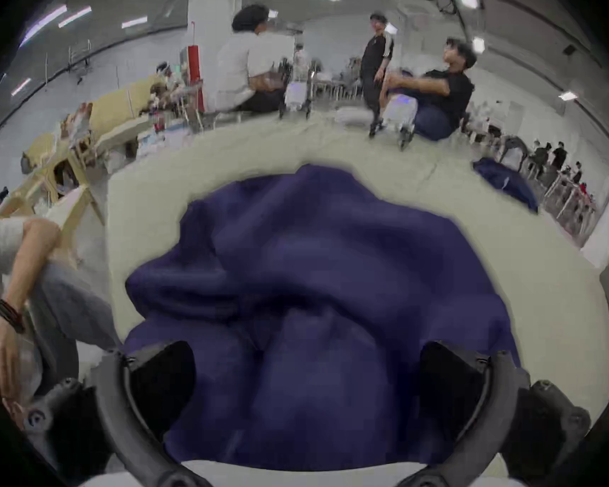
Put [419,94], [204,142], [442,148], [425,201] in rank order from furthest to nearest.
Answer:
[419,94]
[442,148]
[204,142]
[425,201]

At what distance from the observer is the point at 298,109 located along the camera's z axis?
2.718 feet

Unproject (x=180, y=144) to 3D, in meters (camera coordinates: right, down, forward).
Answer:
(-0.458, -0.368, 0.604)

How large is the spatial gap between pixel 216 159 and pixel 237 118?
0.89 meters

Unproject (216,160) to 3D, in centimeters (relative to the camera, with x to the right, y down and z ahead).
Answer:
(-21.7, -20.6, 44.4)

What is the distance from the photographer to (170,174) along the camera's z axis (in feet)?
1.33

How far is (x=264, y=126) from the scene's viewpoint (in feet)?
2.35

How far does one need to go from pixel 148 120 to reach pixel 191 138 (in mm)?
2312

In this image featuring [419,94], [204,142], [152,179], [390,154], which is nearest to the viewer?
[152,179]

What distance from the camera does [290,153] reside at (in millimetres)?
464

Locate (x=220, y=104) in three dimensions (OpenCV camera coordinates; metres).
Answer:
(-0.547, -0.914, 1.049)

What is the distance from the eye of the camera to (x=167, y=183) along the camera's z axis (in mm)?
369

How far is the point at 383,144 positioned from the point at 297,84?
55.2cm

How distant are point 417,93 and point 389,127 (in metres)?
0.70

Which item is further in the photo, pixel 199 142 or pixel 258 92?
pixel 258 92

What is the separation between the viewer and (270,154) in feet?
1.51

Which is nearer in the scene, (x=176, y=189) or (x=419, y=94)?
(x=176, y=189)

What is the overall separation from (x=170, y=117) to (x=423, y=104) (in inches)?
112.98

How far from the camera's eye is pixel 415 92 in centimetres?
87.3

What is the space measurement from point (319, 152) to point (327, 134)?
0.672 feet

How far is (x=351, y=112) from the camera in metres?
0.68

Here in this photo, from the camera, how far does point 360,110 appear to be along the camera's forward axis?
26.73 inches

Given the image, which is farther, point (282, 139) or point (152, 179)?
point (282, 139)
